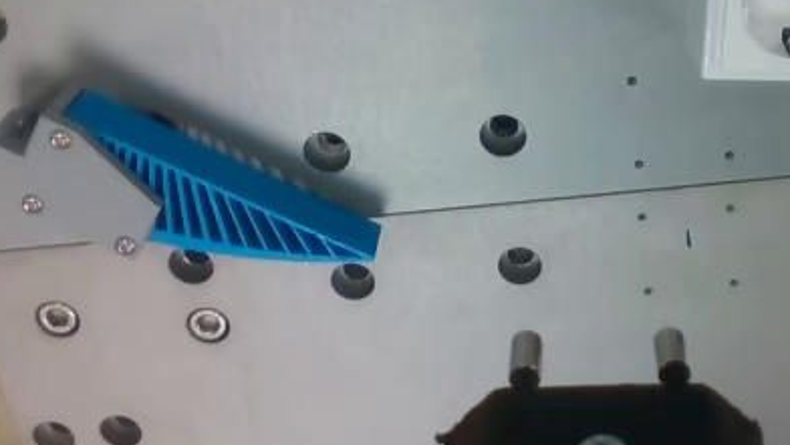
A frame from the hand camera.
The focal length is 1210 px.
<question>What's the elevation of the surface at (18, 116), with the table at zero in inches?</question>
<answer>It's 0.7 in up.</answer>
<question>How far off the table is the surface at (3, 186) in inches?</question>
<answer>It's 1.5 in up.</answer>
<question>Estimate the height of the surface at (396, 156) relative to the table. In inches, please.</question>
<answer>Its height is 0.0 in.</answer>
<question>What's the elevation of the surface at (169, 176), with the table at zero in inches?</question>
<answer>Its height is 1.2 in.</answer>
